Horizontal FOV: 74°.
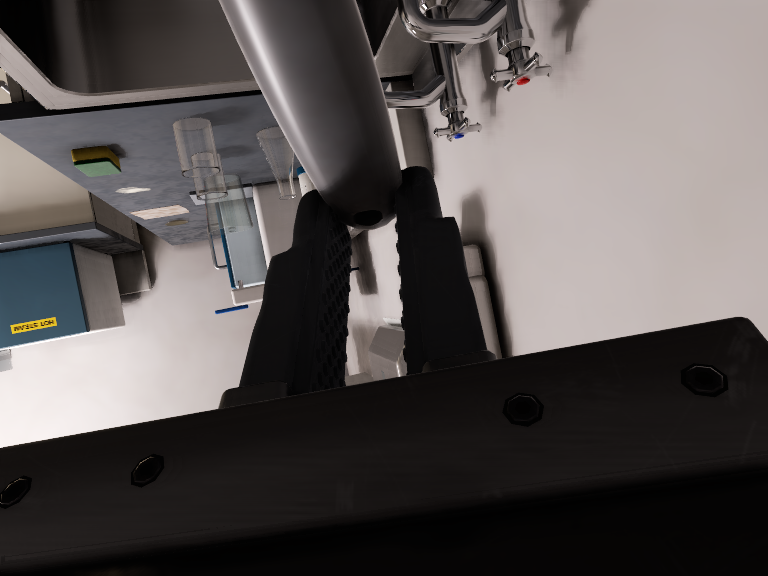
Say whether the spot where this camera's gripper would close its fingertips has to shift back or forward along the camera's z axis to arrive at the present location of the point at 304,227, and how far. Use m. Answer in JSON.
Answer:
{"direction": "back", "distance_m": 0.020}

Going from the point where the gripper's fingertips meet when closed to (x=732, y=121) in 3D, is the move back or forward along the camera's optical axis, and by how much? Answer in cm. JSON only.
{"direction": "forward", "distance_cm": 22.6}

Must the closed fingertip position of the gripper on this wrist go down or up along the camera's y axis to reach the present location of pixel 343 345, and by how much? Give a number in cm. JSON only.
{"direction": "down", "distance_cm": 3.8}

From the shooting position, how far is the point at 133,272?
94.17 inches

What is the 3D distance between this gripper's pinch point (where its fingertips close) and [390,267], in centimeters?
126.8

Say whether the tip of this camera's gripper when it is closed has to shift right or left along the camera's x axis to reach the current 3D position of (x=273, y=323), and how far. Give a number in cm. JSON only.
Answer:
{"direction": "left", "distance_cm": 1.9}

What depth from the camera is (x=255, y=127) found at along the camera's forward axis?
1.060 m

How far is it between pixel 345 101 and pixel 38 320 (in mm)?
2071

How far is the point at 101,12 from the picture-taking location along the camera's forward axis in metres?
0.785

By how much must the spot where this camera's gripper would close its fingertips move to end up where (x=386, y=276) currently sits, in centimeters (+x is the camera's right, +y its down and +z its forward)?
(1.1, -0.9, 133.2)

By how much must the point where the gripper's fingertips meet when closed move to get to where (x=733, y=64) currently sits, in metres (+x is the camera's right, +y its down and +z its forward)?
(0.255, -0.137, 0.217)

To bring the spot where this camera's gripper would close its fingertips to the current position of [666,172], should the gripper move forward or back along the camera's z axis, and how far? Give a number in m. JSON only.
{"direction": "forward", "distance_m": 0.293}

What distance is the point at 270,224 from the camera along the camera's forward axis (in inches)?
60.40

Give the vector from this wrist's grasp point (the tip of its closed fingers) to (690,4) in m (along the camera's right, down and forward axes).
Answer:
(0.239, -0.193, 0.240)

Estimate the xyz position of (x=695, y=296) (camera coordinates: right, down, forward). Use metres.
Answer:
(0.268, 0.007, 0.441)

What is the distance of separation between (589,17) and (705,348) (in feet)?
1.766

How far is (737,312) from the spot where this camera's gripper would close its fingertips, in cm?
38.1

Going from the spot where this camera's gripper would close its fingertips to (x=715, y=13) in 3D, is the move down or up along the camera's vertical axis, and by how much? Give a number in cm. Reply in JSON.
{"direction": "up", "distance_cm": 17.7}

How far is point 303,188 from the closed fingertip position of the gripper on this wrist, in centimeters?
134.5

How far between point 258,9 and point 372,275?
5.181 ft
